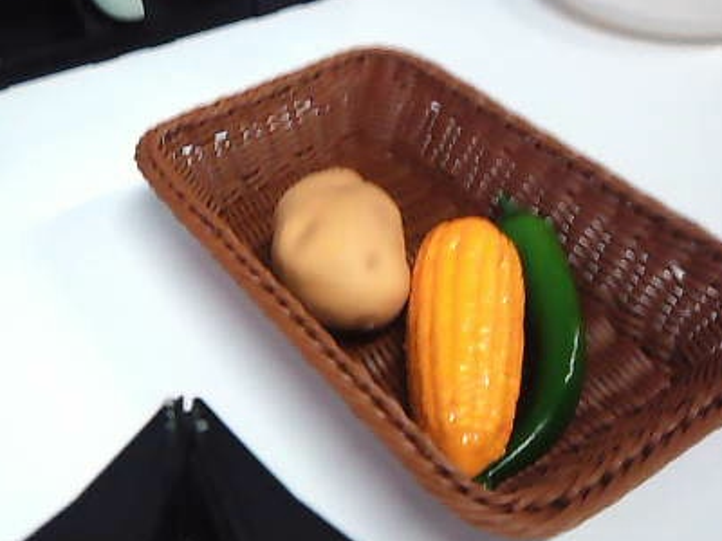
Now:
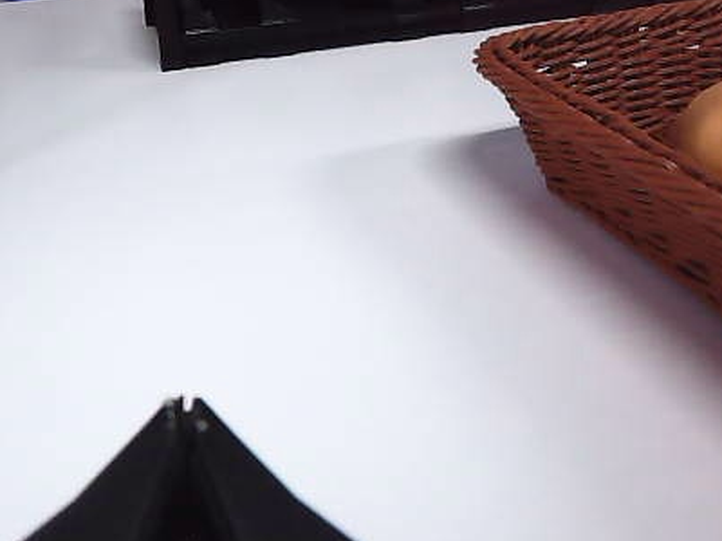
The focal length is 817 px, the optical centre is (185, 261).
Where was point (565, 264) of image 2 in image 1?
[217, 316]
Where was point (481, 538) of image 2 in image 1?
out of view
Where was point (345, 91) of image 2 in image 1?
[53, 134]
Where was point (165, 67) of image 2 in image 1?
out of view
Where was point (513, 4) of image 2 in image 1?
[191, 15]
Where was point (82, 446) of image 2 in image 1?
out of view
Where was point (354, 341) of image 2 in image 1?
[64, 423]
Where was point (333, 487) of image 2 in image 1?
out of view
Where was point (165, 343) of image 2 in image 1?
out of view
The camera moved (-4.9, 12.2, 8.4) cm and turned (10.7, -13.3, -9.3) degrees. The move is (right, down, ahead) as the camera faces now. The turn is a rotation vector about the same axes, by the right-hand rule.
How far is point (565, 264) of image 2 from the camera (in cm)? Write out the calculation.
Same point in image 1: (217, 316)
Lens distortion: small
Without the rotation = (217, 316) rotated by (-10.7, 13.3, 9.3) degrees = (393, 499)
Shift in y = 499 - 264 = 235 px
Pixels from centre = 499 - 261 = 238 px
Depth = (focal length · move down - pixels from centre · move ahead) / shift = (817 · 12.2 - 238 · 8.4) / 235 = (9967.4 - 1999.2) / 235 = 7968.2 / 235 = 33.9 cm
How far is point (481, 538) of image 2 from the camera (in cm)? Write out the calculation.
Same point in image 1: out of view, so can't triangulate
Estimated depth ≈ 23.3 cm
